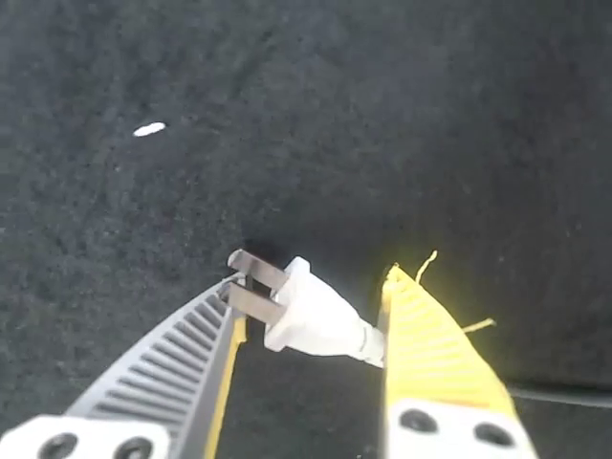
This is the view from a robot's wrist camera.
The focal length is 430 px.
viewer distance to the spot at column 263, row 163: 11.4 cm
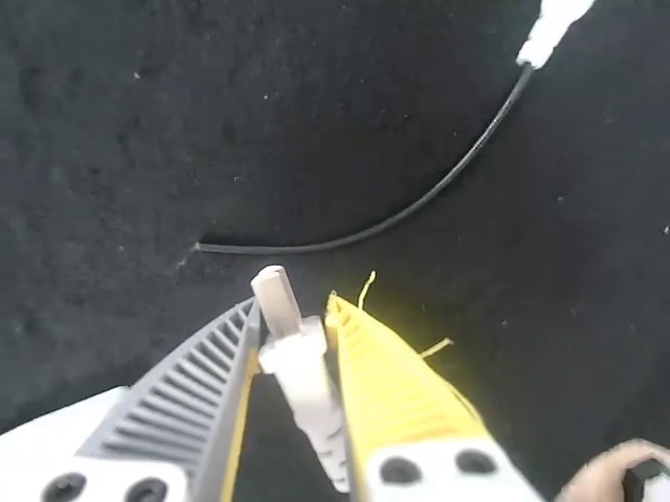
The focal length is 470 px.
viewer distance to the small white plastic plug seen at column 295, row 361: 12.1 cm
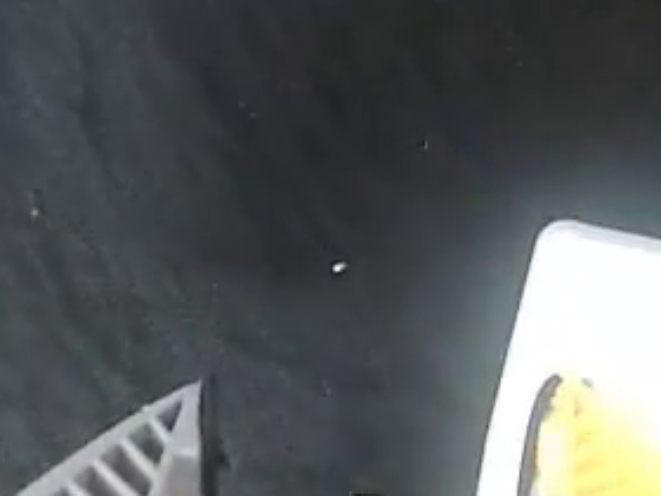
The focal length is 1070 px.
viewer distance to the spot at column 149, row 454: 11.2 cm
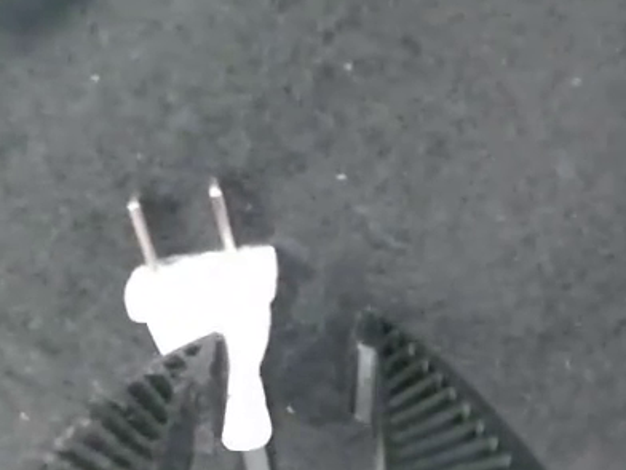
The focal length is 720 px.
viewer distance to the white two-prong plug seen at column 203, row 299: 11.0 cm
